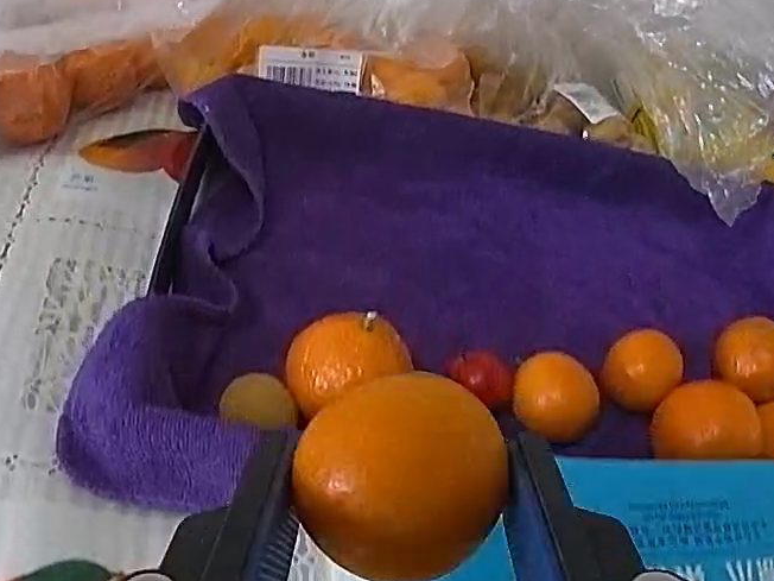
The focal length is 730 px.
How wide is the large orange seen at (401, 473) where the fingers would close on it? A rough figure will do. Write numbers in words. Answer: three centimetres
Which is farther from the spot the photo was taken from, the towel or the large orange seen at (401, 473)? Answer: the towel
